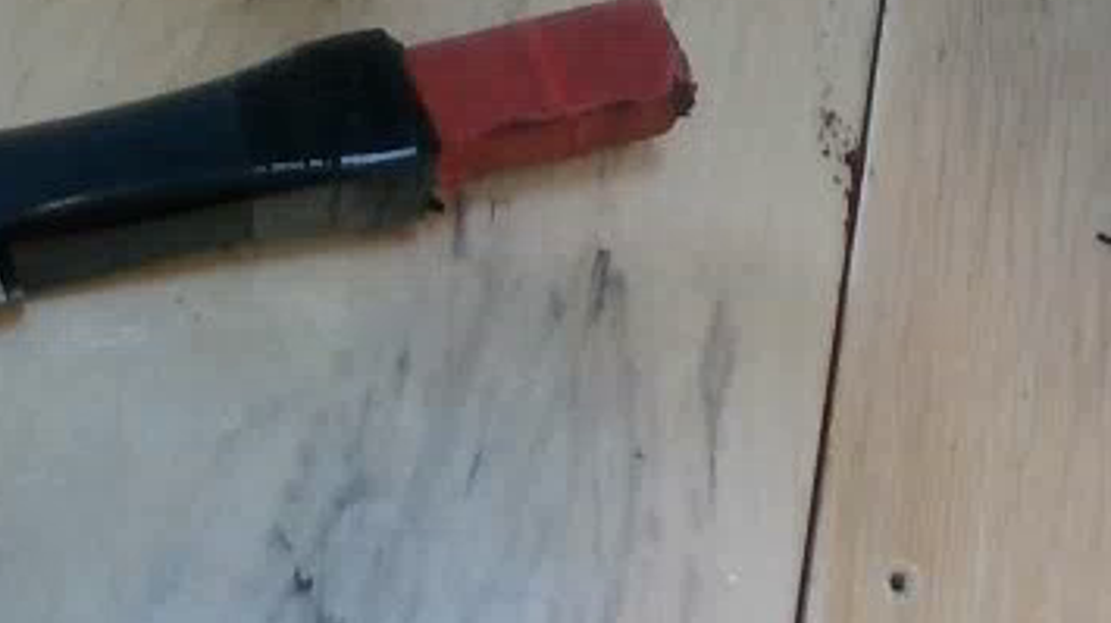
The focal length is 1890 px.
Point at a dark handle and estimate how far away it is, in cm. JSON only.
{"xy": [308, 145], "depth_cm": 30.3}
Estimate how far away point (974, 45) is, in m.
0.371
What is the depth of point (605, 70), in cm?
32.2
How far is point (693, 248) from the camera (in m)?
0.339
